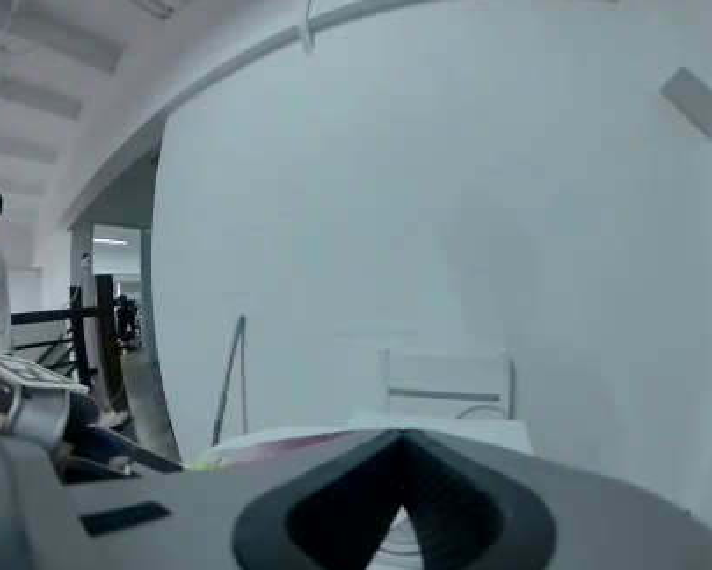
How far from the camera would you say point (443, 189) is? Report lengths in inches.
around 26.7 inches
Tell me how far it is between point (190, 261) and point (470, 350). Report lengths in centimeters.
around 120.6 centimeters
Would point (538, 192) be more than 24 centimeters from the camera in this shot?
yep
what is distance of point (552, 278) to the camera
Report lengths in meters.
around 0.552 meters
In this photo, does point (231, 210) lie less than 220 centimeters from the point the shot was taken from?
yep
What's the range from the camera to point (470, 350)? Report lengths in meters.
around 0.639 meters
